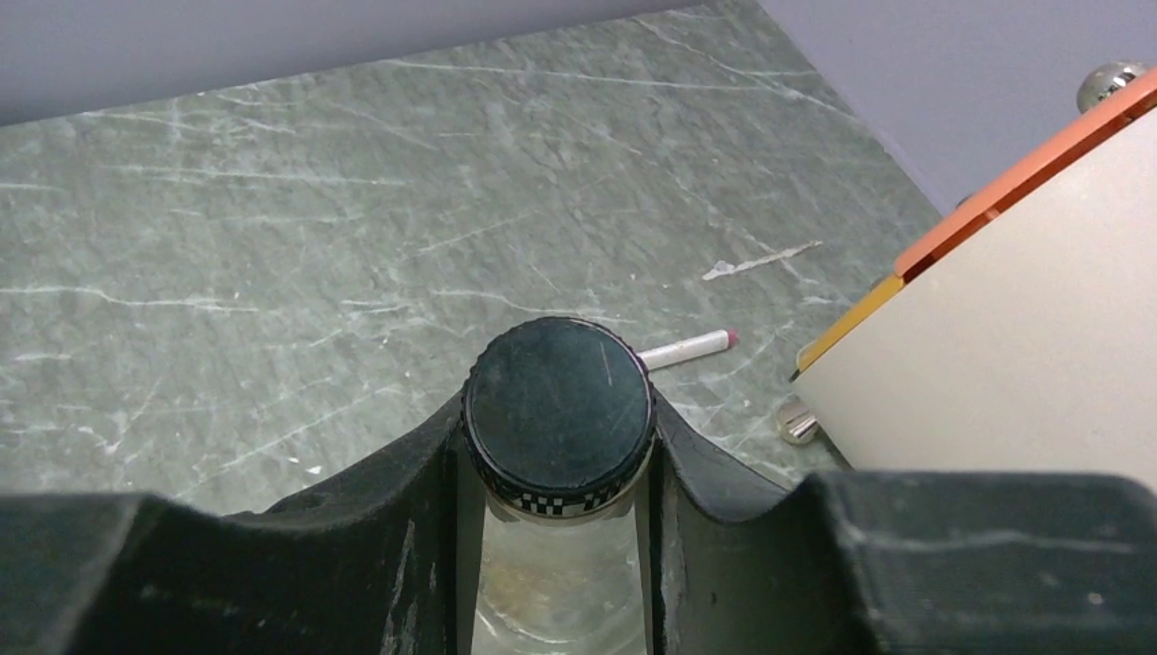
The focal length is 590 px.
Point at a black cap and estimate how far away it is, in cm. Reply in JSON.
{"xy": [560, 395], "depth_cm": 8.8}
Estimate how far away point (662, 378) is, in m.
0.37
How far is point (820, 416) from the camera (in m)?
0.29
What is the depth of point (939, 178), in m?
0.48
